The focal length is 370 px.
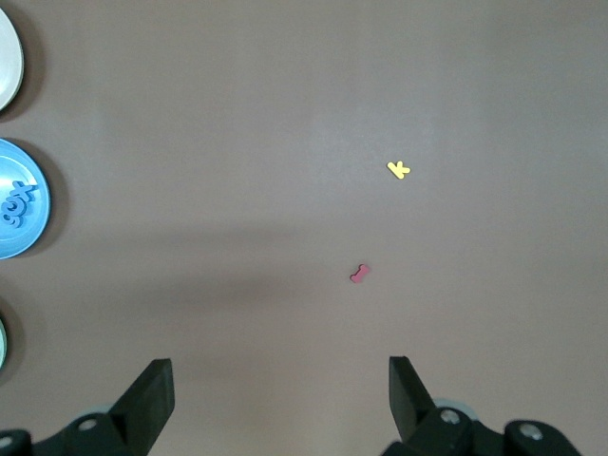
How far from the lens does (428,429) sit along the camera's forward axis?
10.0 cm

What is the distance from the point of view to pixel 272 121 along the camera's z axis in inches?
23.13

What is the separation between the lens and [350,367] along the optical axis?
0.642 meters

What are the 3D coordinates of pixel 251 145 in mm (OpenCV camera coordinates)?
(-88, -135, 592)

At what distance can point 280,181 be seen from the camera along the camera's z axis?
1.967ft

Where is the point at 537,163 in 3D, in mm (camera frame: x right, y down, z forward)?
(380, -108, 599)

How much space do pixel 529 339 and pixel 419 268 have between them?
0.238 metres

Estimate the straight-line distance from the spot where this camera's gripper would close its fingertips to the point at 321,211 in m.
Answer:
0.453

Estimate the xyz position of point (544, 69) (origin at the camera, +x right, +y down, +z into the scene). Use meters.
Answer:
(0.381, -0.255, 0.581)

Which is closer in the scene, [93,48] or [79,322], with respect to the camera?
[93,48]

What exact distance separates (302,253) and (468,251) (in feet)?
0.919

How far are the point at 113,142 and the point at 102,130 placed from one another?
0.026 metres

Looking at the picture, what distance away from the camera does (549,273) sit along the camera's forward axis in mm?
623

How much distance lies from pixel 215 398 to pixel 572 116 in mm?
767

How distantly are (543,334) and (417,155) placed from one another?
38.7cm

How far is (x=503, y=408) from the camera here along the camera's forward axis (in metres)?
0.654

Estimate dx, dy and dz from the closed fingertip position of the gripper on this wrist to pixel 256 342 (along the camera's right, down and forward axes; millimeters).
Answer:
(-75, 135, 471)

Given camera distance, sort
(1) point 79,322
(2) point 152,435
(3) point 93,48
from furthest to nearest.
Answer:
(1) point 79,322
(3) point 93,48
(2) point 152,435

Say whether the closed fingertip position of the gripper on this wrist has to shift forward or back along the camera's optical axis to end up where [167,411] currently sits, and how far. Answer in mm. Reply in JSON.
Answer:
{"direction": "back", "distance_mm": 23}

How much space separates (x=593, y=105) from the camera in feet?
1.931

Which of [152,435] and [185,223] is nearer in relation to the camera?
[152,435]

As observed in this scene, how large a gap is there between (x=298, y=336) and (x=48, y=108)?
0.552m

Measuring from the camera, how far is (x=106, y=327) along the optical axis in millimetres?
628

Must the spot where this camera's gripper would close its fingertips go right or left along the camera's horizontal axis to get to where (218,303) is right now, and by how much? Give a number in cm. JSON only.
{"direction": "left", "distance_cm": 13.9}

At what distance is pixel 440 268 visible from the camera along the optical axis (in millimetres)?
620

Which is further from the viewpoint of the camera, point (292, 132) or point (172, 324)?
point (172, 324)

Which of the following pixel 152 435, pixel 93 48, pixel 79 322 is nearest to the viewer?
pixel 152 435
